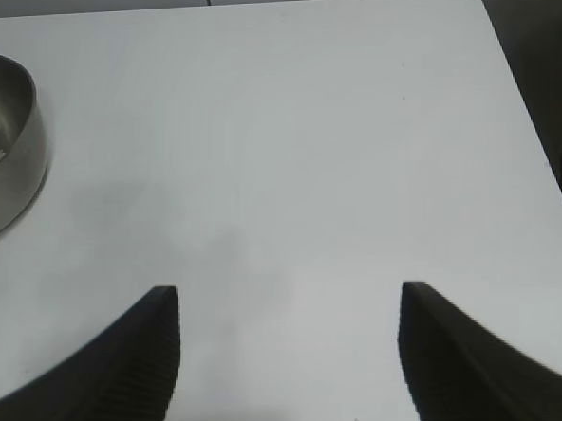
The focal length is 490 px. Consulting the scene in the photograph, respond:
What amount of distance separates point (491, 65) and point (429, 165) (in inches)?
6.89

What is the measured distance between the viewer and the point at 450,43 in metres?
0.572

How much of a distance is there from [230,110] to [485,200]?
267 mm

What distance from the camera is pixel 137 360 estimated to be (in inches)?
3.63

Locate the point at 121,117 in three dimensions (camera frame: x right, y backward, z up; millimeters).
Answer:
(-168, -511, 99)

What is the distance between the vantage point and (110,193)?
446mm

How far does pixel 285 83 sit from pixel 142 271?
0.874 feet

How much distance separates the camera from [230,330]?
0.362 m

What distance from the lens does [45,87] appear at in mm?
545

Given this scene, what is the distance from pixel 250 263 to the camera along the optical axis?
1.305ft

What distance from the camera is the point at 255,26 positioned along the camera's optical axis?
1.999ft

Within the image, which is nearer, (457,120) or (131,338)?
(131,338)

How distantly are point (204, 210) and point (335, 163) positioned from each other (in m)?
0.132

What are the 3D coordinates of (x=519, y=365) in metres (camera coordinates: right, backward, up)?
(0.039, -0.082, -0.026)

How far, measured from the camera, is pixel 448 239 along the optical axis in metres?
0.408

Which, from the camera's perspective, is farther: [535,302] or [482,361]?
[535,302]

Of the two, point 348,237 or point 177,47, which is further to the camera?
point 177,47

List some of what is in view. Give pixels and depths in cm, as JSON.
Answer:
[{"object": "bowl", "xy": [9, 158], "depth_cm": 37.5}]
